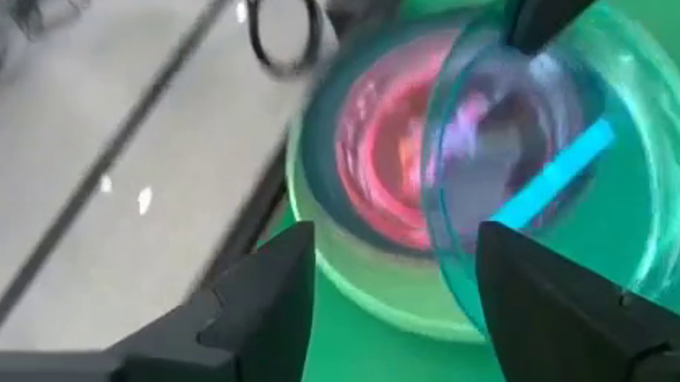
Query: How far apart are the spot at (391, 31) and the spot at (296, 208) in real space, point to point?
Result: Around 14.6 cm.
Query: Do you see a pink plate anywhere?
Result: Yes.
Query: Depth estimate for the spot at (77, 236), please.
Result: Around 157.6 cm.
